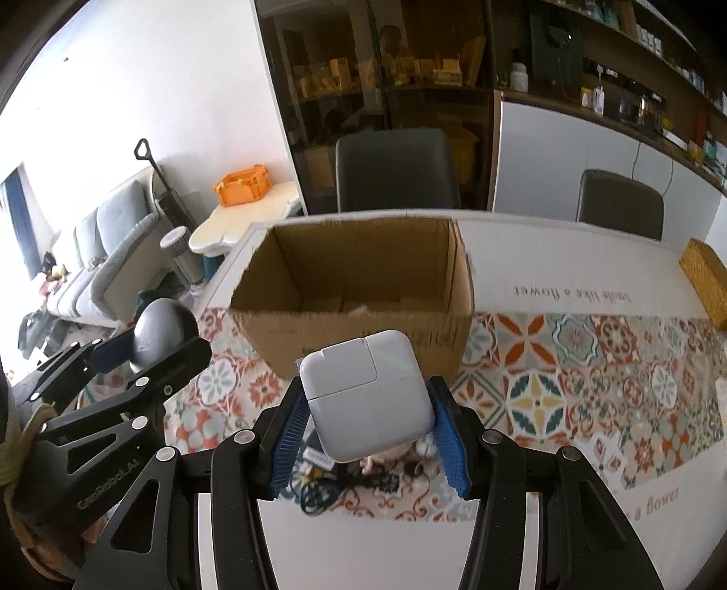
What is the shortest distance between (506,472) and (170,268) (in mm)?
2287

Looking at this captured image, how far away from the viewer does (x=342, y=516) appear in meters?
0.246

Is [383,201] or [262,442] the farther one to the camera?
[383,201]

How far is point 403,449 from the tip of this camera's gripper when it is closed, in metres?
0.180

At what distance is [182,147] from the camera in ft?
4.246

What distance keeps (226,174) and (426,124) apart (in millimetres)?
1243

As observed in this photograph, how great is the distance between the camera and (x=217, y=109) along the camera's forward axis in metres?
1.122

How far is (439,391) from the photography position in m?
0.104

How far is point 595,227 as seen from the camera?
51.3 centimetres

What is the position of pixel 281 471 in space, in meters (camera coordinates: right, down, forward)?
(-0.026, 0.048, 0.073)

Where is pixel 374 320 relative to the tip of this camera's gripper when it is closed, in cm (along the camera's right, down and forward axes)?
(0.4, -3.0, 9.9)

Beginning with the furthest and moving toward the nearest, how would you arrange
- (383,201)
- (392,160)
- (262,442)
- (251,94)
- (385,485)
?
(251,94) > (383,201) > (392,160) > (385,485) > (262,442)

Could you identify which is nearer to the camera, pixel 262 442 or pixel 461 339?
pixel 262 442

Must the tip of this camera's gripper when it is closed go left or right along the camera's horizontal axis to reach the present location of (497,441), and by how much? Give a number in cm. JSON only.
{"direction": "right", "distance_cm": 3.8}

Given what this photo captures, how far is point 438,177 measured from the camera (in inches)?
31.72

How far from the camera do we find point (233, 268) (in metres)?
0.562

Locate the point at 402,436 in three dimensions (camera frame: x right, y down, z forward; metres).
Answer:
(0.013, 0.045, 0.095)

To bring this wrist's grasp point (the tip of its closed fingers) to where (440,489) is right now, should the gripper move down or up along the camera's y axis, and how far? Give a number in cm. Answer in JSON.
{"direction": "down", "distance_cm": 15.6}

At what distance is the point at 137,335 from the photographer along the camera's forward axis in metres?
0.112

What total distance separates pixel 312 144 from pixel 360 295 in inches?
39.13

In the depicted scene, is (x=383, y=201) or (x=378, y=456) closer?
(x=378, y=456)

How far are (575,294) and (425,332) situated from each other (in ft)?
1.175

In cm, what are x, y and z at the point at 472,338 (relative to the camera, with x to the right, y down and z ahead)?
(14.7, 3.6, 37.5)

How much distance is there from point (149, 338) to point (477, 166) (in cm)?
128.0

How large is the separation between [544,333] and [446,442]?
1.187ft

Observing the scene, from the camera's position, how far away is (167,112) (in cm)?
108.9

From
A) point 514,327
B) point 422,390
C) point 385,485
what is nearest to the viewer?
point 422,390
